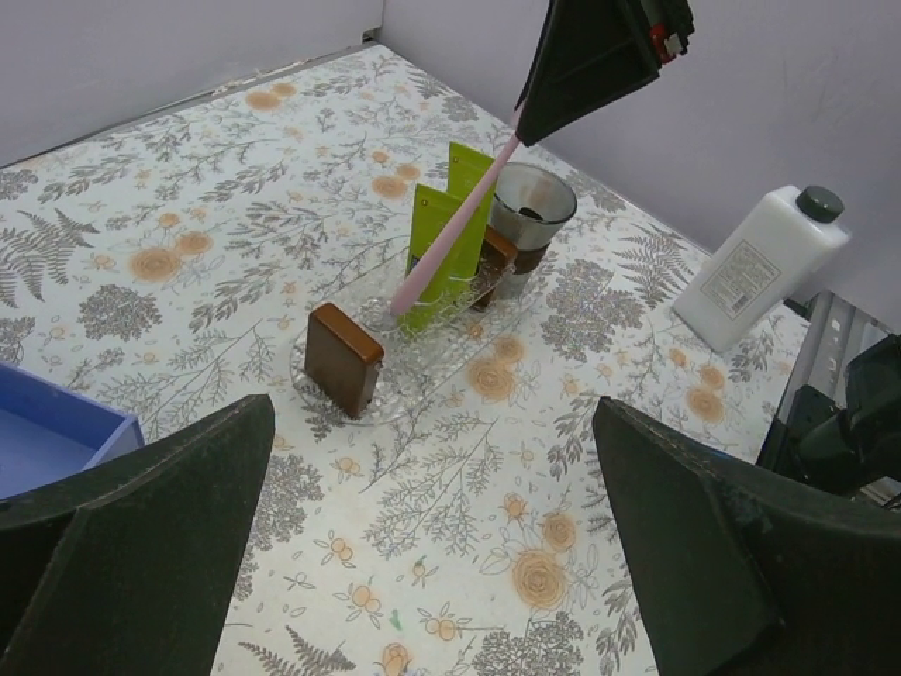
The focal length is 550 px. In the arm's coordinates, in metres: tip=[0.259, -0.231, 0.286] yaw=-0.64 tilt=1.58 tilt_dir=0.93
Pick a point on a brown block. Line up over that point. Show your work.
Brown block: at (345, 355)
Where the gripper would land: (338, 636)
Offset right in the picture ≈ -0.022 m
Offset up in the picture ≈ 0.162 m
Picture right, in the arm's axes = (cos(yaw), sin(yaw)) = (cos(-0.64), sin(-0.64)) = (0.802, -0.597)
Picture up, in the arm's axes = (-sin(yaw), cos(yaw)) = (0.597, 0.802)
Move = offset right · picture right + offset up · picture up = -0.022 · (0.802, -0.597) + 0.162 · (0.597, 0.802) = (0.079, 0.143) m
New position = tip + move = (0.259, -0.231) + (0.079, 0.143) = (0.338, -0.088) m
Length of the move = √(0.079² + 0.143²) = 0.163 m
Lined up before moving (within 0.02 m)? 0.163 ≥ 0.02, so no
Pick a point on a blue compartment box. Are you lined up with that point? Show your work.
Blue compartment box: at (58, 433)
Where the gripper would land: (338, 636)
Offset right in the picture ≈ -0.206 m
Offset up in the picture ≈ 0.111 m
Picture right, in the arm's axes = (cos(yaw), sin(yaw)) = (cos(-0.64), sin(-0.64)) = (0.802, -0.597)
Picture up, in the arm's axes = (-sin(yaw), cos(yaw)) = (0.597, 0.802)
Move = offset right · picture right + offset up · picture up = -0.206 · (0.802, -0.597) + 0.111 · (0.597, 0.802) = (-0.099, 0.212) m
New position = tip + move = (0.259, -0.231) + (-0.099, 0.212) = (0.160, -0.019) m
Length of the move = √((-0.099)² + 0.212²) = 0.234 m
Lined up (within 0.02 m)? 0.234 ≥ 0.02, so no
